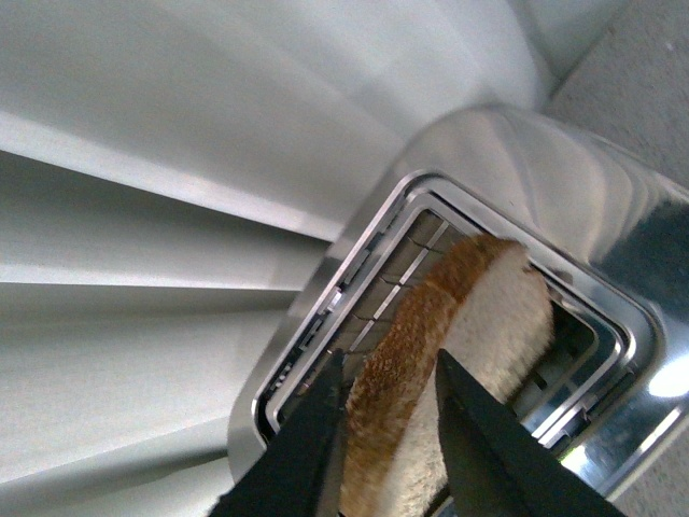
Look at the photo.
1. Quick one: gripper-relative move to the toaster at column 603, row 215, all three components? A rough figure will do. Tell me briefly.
Travel 9 cm right, 1 cm up and 7 cm forward.
